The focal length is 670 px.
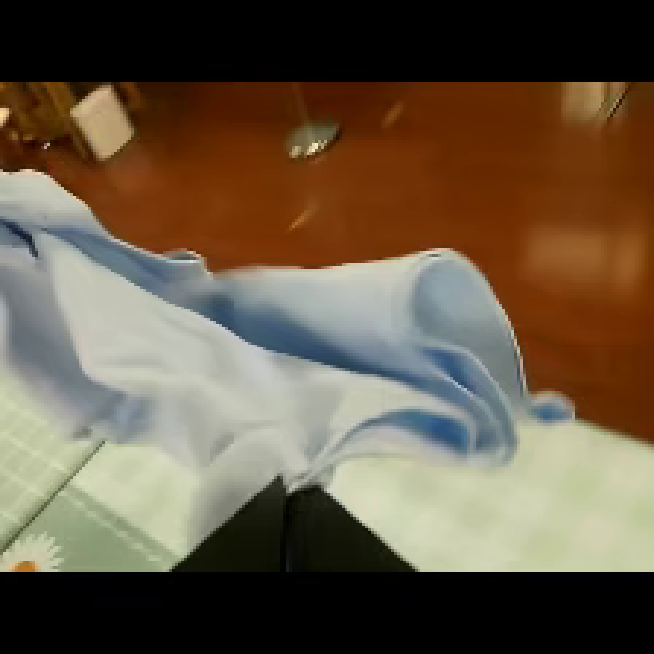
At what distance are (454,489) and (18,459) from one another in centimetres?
65.7

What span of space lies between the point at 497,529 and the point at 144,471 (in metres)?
0.472

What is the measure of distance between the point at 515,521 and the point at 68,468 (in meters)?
0.621

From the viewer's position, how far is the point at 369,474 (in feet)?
2.609

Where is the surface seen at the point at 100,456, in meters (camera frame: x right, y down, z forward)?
(-0.265, 0.136, 0.969)

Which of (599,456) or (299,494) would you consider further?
(599,456)

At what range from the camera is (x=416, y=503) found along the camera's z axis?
0.753m

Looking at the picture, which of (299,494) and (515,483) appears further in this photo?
(515,483)

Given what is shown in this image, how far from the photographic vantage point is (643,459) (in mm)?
692

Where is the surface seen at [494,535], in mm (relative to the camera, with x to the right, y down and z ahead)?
(221, 181, 701)

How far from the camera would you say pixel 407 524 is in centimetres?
74.2

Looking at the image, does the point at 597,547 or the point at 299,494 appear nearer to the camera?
the point at 299,494

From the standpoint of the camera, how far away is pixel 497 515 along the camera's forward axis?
71.3 centimetres

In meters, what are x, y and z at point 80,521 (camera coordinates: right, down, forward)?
(-0.276, 0.214, 0.909)

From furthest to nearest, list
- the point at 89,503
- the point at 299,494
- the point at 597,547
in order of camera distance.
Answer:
the point at 89,503 > the point at 597,547 > the point at 299,494

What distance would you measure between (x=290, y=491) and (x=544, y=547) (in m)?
0.582

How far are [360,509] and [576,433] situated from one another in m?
0.252

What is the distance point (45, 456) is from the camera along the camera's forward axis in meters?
1.009

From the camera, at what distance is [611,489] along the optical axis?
68.7 centimetres

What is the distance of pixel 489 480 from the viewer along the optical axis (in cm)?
73.9

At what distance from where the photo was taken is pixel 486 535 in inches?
27.73

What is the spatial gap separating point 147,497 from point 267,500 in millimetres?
756

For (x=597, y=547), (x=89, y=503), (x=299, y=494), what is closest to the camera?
(x=299, y=494)
